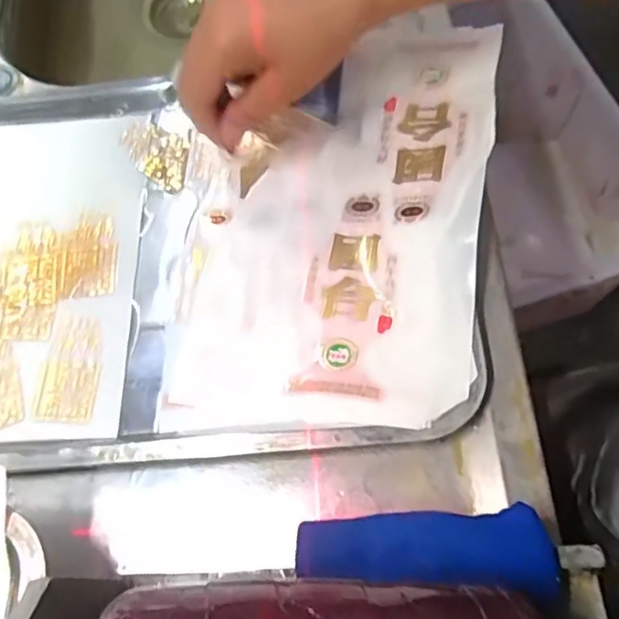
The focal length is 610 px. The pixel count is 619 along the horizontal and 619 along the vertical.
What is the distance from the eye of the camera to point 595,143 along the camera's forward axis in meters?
0.961

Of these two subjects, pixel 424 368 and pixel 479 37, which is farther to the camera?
pixel 479 37

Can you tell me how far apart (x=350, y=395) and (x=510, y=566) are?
4.65 inches

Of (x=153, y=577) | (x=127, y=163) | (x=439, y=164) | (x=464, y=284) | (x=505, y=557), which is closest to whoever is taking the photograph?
(x=505, y=557)

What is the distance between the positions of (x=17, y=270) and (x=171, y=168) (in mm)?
126

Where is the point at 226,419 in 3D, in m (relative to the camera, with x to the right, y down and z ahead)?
(-0.048, 0.063, 0.343)

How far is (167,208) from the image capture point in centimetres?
41.9

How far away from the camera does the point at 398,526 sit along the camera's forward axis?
0.285 meters

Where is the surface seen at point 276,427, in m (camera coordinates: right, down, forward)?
(-0.019, 0.066, 0.335)

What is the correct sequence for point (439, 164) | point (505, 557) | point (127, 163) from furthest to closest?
point (127, 163), point (439, 164), point (505, 557)

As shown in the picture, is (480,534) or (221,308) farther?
(221,308)

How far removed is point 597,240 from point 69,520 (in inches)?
33.58

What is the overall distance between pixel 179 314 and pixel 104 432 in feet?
0.285

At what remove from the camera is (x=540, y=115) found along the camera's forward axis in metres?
1.085

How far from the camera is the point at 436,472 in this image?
0.332 m

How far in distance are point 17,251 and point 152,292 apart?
10.3cm

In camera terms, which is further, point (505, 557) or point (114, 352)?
point (114, 352)

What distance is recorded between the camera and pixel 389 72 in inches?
16.75

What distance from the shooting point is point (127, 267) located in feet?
1.325

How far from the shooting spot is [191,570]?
0.322 metres

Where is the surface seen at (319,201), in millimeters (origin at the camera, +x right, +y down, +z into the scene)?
(6, -70, 404)

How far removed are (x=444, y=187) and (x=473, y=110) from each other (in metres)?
0.055

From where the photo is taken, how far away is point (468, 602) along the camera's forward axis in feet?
0.748
